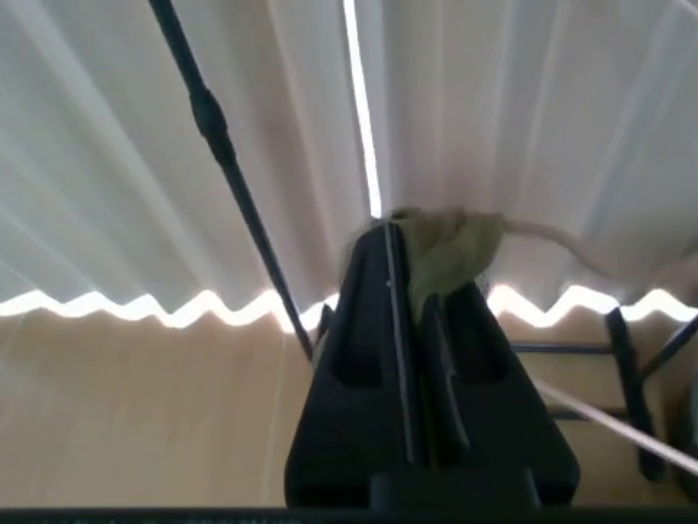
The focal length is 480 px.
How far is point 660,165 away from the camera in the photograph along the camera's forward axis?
0.803 metres

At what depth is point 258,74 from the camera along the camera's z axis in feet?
2.357

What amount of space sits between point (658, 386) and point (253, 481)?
0.952 m

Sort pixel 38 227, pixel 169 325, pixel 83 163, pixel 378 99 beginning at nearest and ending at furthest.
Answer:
pixel 378 99
pixel 83 163
pixel 38 227
pixel 169 325

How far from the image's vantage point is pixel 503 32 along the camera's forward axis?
0.605 meters

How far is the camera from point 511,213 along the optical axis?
936 millimetres

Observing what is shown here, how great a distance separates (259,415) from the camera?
3.879ft

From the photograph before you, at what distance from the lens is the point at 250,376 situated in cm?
124.3

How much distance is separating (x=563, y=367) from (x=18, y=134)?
1221 mm

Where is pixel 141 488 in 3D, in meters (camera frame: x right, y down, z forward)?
(-0.489, 0.532, 1.130)

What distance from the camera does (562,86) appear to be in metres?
0.692

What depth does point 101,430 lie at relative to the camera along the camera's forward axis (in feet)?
4.018

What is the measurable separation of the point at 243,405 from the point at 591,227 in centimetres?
90.4

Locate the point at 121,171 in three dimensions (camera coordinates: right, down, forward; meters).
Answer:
(-0.433, -0.173, 0.914)

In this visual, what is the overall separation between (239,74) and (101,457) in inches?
39.56

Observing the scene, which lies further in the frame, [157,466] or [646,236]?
[157,466]

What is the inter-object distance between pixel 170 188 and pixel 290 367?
22.19 inches

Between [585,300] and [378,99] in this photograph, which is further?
[585,300]

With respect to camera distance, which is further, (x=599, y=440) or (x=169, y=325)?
(x=169, y=325)

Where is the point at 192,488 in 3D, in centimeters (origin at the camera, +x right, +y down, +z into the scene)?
(-36.5, 52.6, 111.5)

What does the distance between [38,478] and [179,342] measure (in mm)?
447

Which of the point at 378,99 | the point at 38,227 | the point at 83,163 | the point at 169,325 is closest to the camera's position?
the point at 378,99

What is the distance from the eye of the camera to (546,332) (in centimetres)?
118.5
